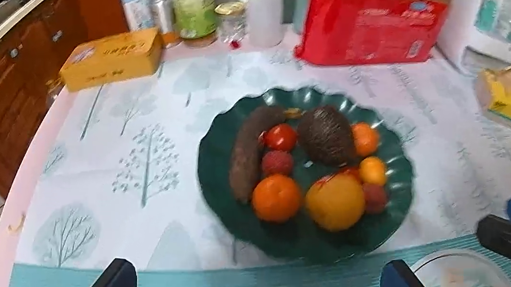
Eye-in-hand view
The real-world distance between the smaller red tomato @ x=281, y=138 and the avocado @ x=324, y=130 is approximately 49 mm.
The breadth of the avocado @ x=324, y=130 is about 58 mm.
The smaller red tomato @ x=281, y=138 has a depth from the camera of 319 mm.
In this image, the depth of the avocado @ x=324, y=130 is roughly 294 mm.
